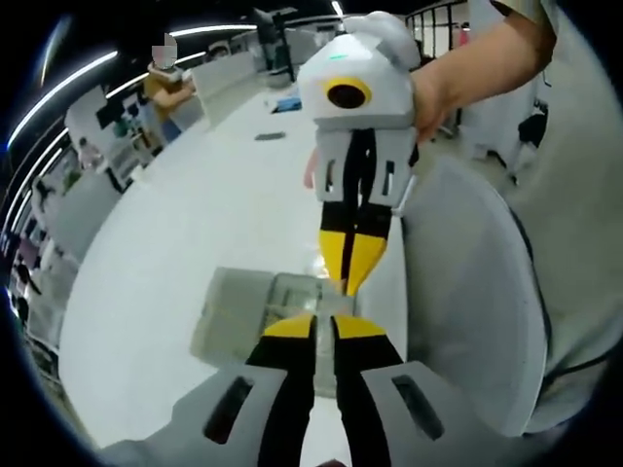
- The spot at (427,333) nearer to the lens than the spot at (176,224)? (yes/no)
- yes
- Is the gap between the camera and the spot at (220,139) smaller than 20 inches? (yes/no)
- no
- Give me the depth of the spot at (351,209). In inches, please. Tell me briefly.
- About 5.9 inches from the camera.
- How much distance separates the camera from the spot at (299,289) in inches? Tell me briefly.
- Roughly 12.3 inches.
